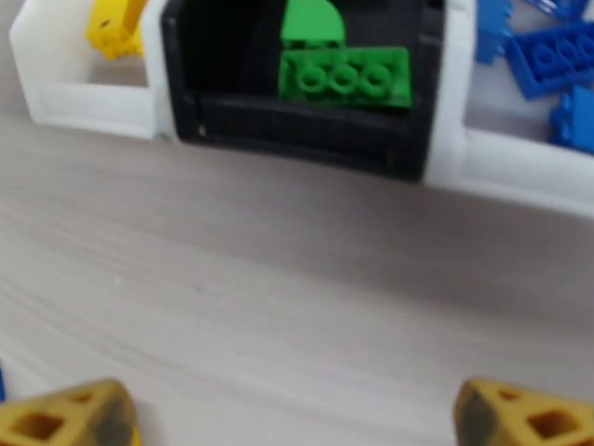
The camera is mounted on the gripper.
**Question:** Could you check if the black bin at (226, 6) is to the left or right of the white bin at (488, 147) in this image?
**Answer:** left

**Question:** With respect to the black bin at (226, 6), does the white bin at (488, 147) appear down or up in the frame?
**Answer:** down

